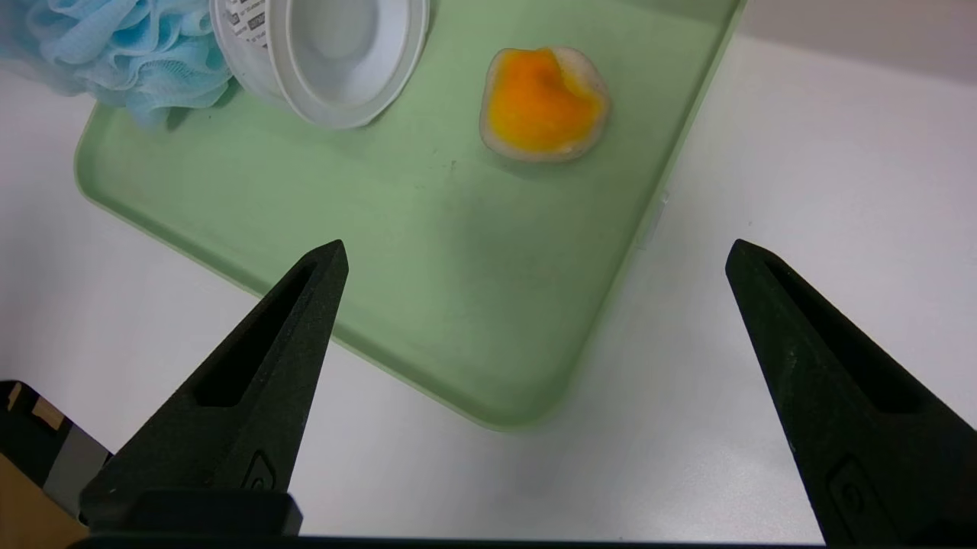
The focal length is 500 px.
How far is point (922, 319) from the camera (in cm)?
20.4
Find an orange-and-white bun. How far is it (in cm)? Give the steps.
Position in the image: (544, 101)
Edges: (482, 104), (610, 104)
Span in pixels = 610 − 482 = 128 px
True span ≈ 6.0 cm
Distance = focal length × true span ÷ span in pixels = 500 × 6.0 ÷ 128 = 23.4 cm
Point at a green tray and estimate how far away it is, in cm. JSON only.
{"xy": [490, 239], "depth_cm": 26.2}
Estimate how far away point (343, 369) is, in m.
0.278
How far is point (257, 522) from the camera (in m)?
0.055
